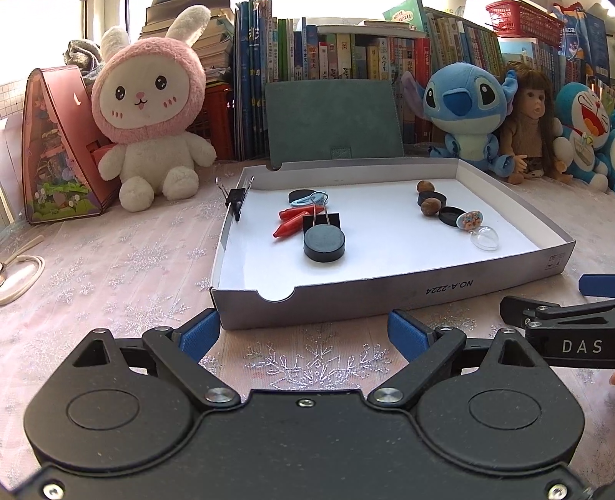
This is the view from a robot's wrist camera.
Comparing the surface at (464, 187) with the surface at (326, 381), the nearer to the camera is the surface at (326, 381).
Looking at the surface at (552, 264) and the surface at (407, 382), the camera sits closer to the surface at (407, 382).
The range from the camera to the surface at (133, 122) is 29.5 cm.
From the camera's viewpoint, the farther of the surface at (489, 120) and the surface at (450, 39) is the surface at (450, 39).
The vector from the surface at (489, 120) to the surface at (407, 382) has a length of 44.9 cm.
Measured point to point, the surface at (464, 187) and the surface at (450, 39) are 37.4 cm apart.
